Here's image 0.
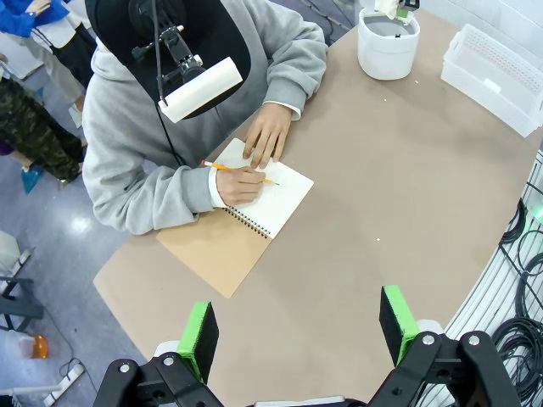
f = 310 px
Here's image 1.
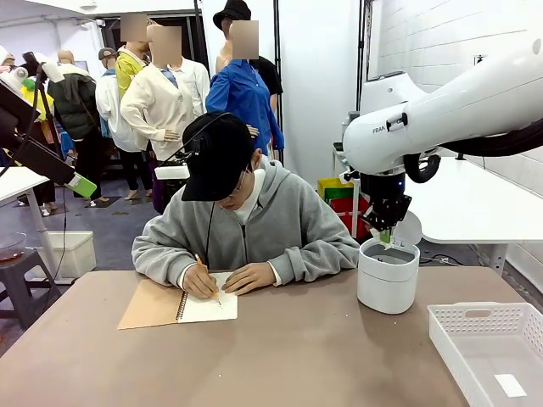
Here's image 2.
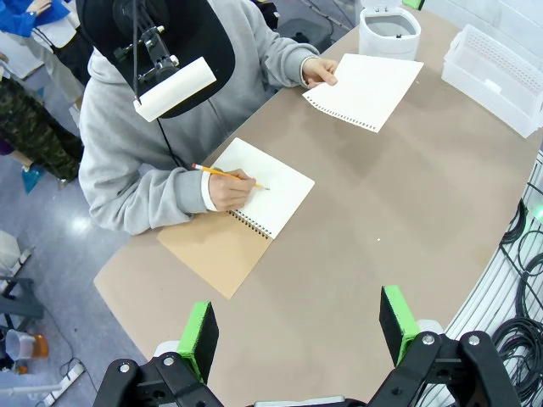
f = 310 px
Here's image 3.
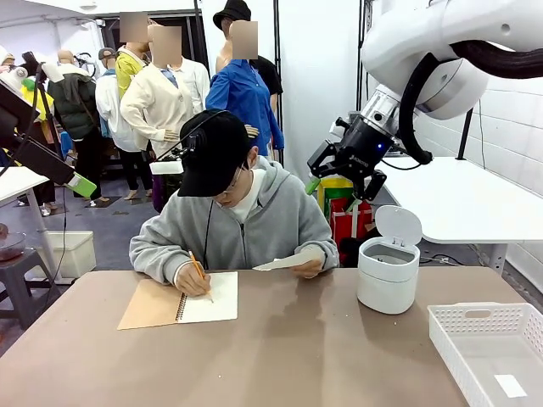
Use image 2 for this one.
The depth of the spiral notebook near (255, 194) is 61.5 cm.
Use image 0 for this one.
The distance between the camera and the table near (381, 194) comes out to 57.2 cm.
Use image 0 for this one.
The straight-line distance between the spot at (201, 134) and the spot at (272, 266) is 35.2 cm.
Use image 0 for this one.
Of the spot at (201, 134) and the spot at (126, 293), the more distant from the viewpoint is the spot at (201, 134).
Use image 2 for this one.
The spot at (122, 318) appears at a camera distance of 57.3 cm.
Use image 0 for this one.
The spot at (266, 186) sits 61.6 cm from the camera.
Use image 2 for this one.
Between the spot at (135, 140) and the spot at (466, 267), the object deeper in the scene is the spot at (135, 140).
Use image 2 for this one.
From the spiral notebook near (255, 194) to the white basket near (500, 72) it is 74.0 cm.
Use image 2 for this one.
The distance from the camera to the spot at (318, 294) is 53.2 cm.
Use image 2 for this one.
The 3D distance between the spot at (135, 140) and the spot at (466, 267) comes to 71.3 cm.
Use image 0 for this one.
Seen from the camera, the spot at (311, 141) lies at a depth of 63.6 cm.
